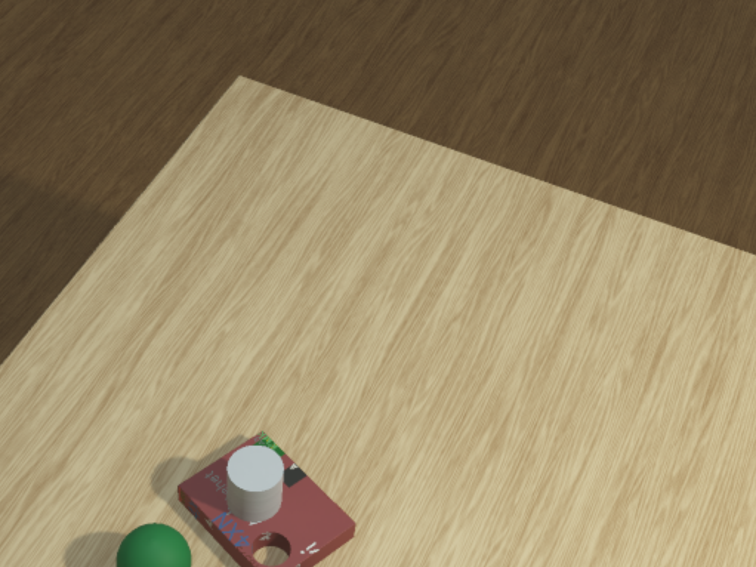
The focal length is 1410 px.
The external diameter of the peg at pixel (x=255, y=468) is 44 mm.
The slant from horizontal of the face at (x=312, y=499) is 0 degrees.
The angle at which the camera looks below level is 47 degrees.
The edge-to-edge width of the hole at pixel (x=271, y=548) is 31 mm.
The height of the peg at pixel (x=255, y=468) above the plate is 42 mm.
